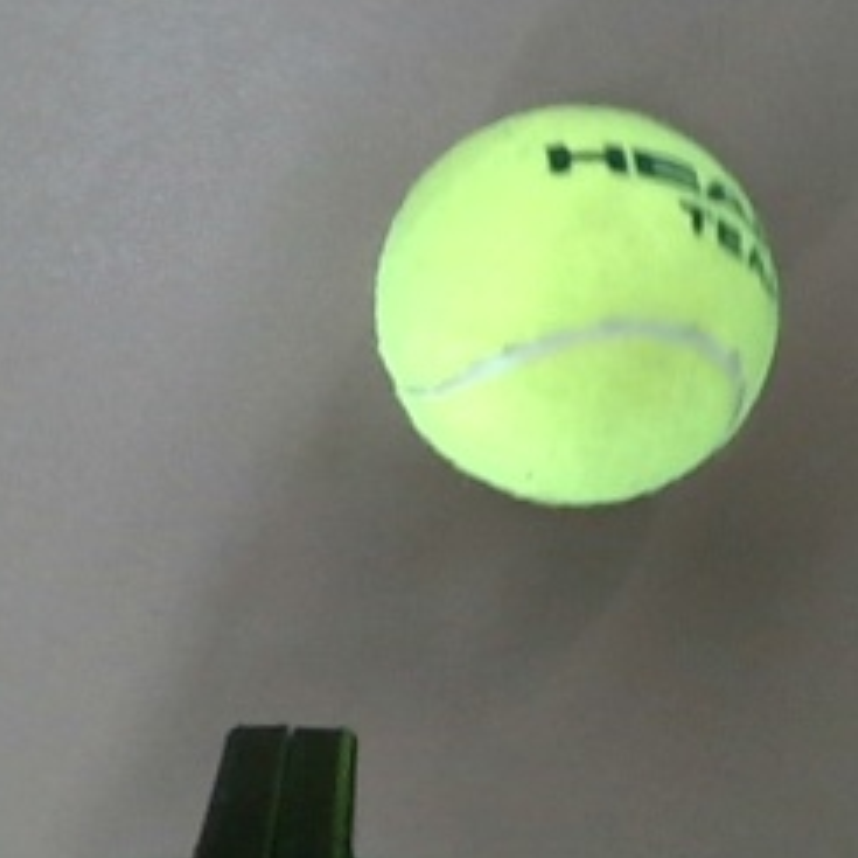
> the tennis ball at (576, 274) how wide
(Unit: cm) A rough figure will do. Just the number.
6
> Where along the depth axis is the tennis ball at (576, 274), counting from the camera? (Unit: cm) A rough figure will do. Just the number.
21
